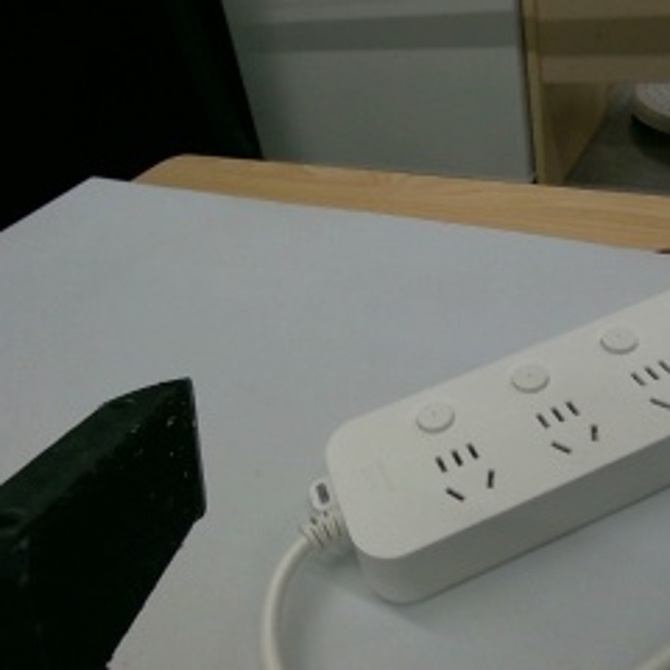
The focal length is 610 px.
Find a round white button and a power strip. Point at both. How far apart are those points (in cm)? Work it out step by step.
Round white button: at (436, 414), depth ≈ 22.9 cm
Power strip: at (515, 453), depth ≈ 21.2 cm
Difference across the image ≈ 2.9 cm
Depth difference = 22.9 - 21.2 = 1.7 cm
Total distance = sqrt(difference across the image^2 + depth difference^2) = sqrt(2.9^2 + 1.7^2) = 3.4 cm
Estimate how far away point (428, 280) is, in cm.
33.8
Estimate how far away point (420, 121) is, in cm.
164.3
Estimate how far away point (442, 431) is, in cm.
22.4
